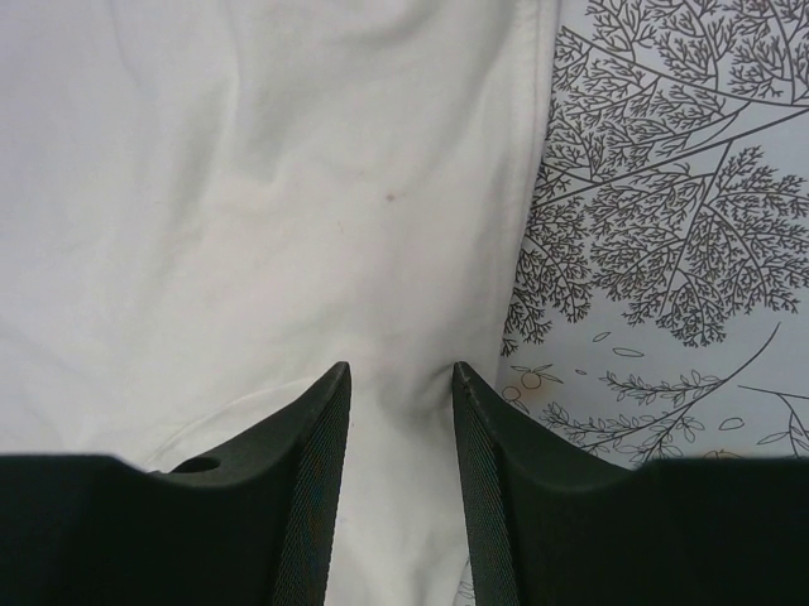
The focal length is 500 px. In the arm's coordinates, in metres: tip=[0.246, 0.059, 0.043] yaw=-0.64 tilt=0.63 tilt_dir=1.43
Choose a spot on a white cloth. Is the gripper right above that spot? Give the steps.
White cloth: at (259, 192)
Where the gripper would land: (432, 333)
Error right in the picture ≈ -0.067 m
Error up in the picture ≈ 0.048 m
Picture right, in the arm's axes = (cos(yaw), sin(yaw)) = (cos(-0.64), sin(-0.64)) = (0.802, -0.597)
Picture up, in the arm's axes = (-sin(yaw), cos(yaw)) = (0.597, 0.802)
Move = error right * picture right + error up * picture up = -0.067 * (0.802, -0.597) + 0.048 * (0.597, 0.802) = (-0.025, 0.078) m
Goal = tip + move = (0.246, 0.059) + (-0.025, 0.078) = (0.221, 0.137) m
Distance to move = sqrt((-0.025)^2 + 0.078^2) = 0.082 m
Lined up (within 0.02 m)? 0.082 >= 0.02, so no
